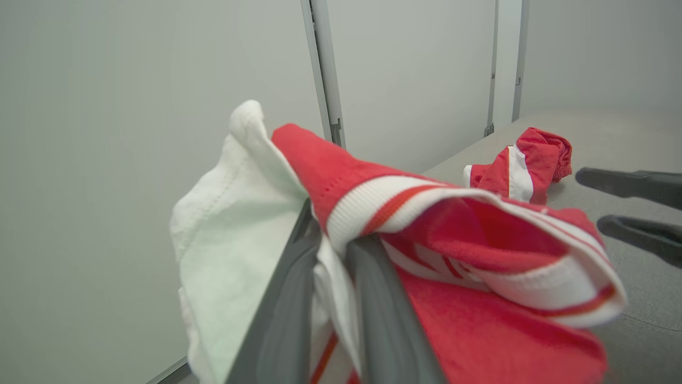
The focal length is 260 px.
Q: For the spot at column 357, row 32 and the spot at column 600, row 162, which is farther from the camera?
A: the spot at column 357, row 32
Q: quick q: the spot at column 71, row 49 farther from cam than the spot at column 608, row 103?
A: no
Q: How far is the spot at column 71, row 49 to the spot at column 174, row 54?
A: roughly 6.0 inches
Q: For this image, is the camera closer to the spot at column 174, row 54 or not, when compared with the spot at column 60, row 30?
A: no
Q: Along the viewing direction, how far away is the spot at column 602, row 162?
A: roughly 21.5 inches
